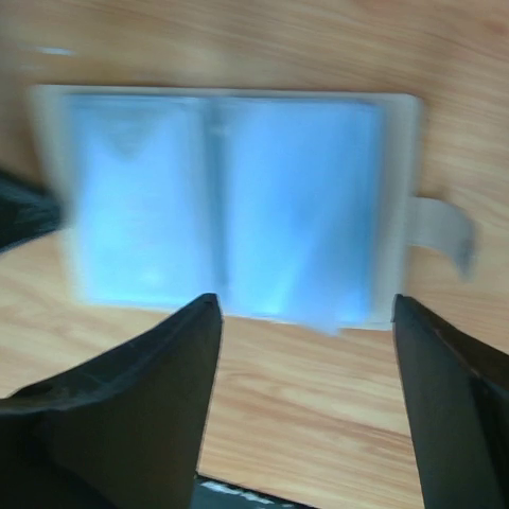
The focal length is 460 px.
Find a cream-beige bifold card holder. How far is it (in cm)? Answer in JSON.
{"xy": [233, 191], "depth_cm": 19.5}
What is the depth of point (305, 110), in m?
0.183
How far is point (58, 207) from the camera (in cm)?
20.3
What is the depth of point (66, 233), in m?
0.218
